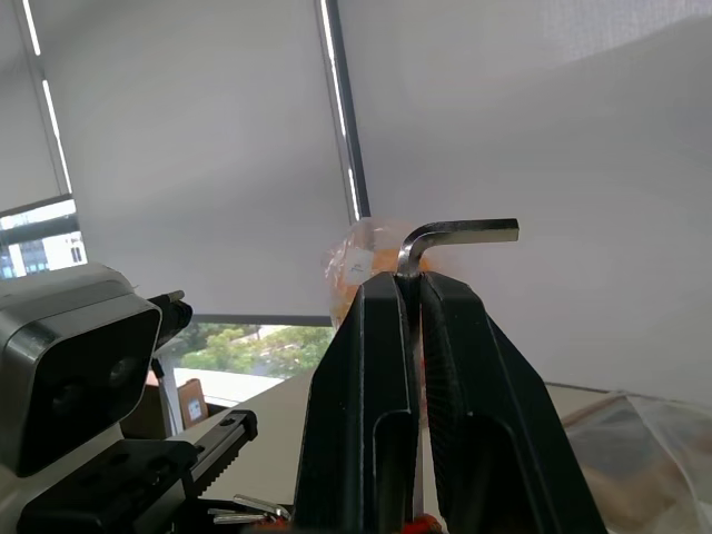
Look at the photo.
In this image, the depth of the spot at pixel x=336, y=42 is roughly 77 cm.
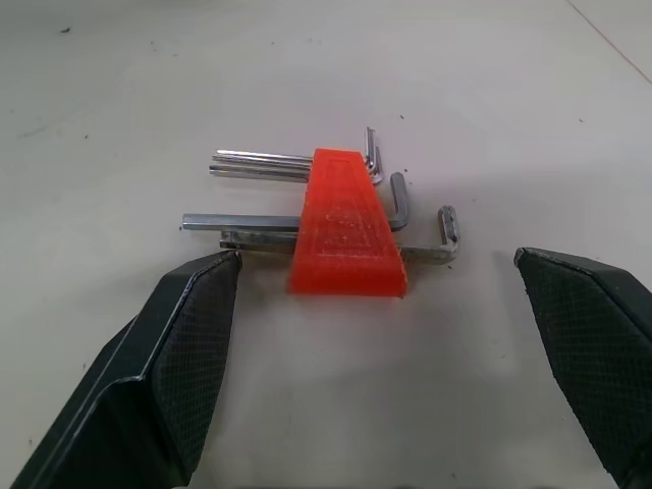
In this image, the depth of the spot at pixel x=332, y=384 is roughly 9 cm.
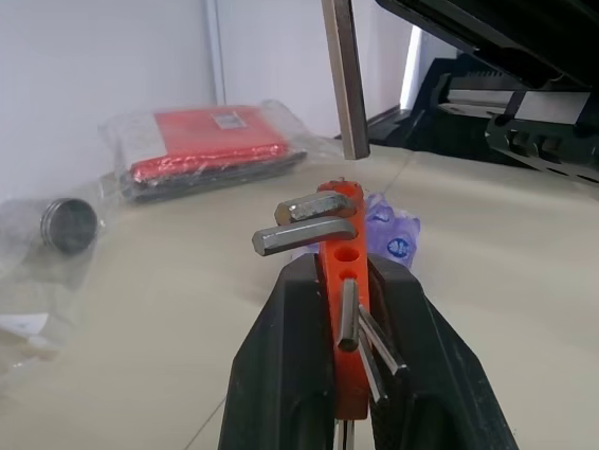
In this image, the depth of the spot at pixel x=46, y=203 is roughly 41 cm.
